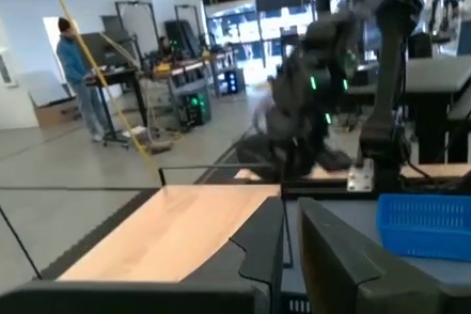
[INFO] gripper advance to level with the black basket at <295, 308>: 24.3 cm.
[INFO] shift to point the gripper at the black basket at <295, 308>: Right 3.7 cm and down 27.1 cm.
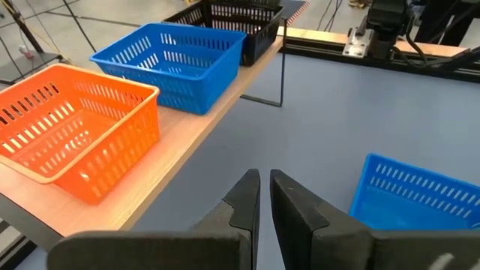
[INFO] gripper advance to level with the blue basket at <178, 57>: 26.8 cm.
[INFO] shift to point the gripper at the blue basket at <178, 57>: Left 10.1 cm and up 4.5 cm.
